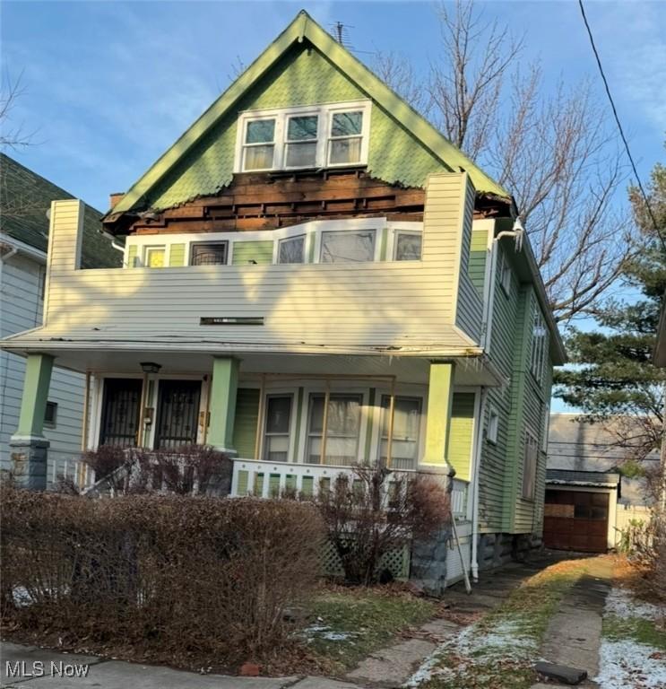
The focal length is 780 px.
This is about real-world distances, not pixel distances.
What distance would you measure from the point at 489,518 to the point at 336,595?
22.9 ft

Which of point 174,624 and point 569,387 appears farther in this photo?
point 569,387

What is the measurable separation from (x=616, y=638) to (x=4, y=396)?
45.1ft

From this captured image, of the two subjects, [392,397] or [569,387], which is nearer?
[392,397]

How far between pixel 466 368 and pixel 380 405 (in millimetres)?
2543

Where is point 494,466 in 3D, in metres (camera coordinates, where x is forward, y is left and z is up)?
(15.84, -3.29, -2.48)

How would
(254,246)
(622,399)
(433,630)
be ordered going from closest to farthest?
(433,630) → (254,246) → (622,399)

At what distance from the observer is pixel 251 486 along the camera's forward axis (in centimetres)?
1132

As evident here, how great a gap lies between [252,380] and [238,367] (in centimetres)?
197

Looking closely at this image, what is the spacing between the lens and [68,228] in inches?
531

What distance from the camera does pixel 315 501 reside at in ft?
32.5

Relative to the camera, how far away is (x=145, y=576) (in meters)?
6.36

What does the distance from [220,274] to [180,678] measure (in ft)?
26.5

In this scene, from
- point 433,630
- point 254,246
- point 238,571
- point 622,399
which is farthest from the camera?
point 622,399

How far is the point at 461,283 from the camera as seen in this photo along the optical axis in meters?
11.7

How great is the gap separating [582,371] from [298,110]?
18.6 meters

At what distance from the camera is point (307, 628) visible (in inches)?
287

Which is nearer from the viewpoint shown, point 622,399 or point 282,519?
point 282,519

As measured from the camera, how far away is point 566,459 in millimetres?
39438

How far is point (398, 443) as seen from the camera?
44.5 feet

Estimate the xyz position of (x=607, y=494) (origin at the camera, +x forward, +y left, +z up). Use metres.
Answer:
(29.00, -10.25, -5.61)

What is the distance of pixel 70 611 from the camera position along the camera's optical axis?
6.59 meters

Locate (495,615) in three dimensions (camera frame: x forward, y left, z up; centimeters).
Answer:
(939, -196, -328)
